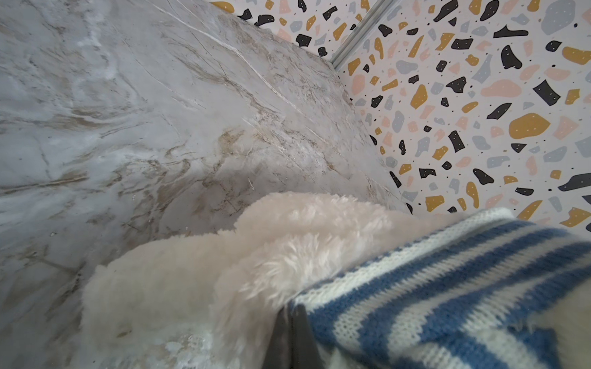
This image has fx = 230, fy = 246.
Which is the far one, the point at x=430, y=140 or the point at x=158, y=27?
The point at x=430, y=140 sits farther back.

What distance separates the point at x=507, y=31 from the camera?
Estimated at 22.4 inches.

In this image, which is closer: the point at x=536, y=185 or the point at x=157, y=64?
The closer one is the point at x=157, y=64.

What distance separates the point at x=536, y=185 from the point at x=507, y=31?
Around 13.8 inches.

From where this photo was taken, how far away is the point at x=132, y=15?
Close to 13.3 inches.

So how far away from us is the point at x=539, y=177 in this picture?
21.7 inches from the camera.

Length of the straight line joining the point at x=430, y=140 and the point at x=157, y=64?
Close to 27.2 inches.

